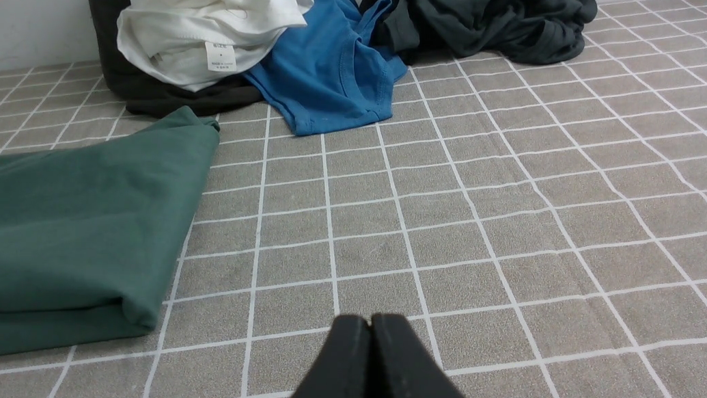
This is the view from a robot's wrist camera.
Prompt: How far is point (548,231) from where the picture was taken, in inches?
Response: Depth: 15.3in.

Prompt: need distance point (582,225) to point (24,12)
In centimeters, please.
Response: The distance is about 66.0cm.

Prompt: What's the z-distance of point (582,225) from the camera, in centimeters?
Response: It's about 39.2cm away.

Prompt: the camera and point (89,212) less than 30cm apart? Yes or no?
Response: No.

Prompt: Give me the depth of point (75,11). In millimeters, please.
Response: About 721mm from the camera.

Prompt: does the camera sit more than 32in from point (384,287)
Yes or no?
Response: No.

